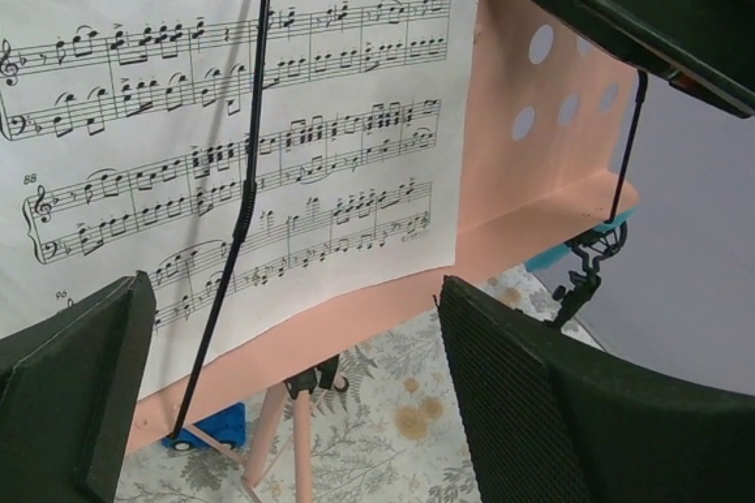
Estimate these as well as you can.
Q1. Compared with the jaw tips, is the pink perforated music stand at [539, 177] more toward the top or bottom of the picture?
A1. Top

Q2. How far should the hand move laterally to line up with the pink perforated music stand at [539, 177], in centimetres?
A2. Right by 14.6 cm

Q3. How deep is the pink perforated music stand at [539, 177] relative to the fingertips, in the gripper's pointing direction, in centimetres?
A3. 15.2 cm

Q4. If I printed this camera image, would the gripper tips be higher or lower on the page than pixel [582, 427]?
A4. Higher

